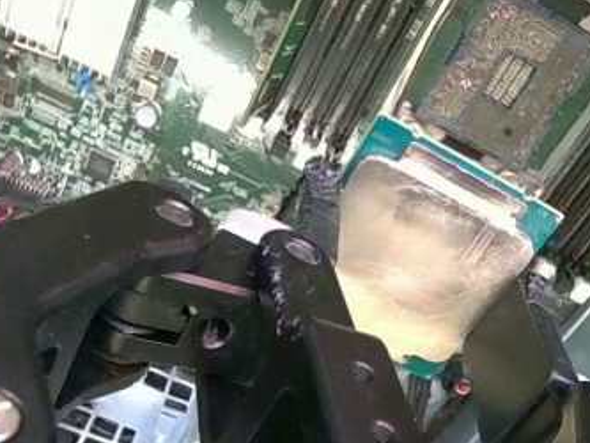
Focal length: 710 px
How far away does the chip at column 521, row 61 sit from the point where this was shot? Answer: 10.5in
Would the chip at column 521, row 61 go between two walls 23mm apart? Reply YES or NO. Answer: NO
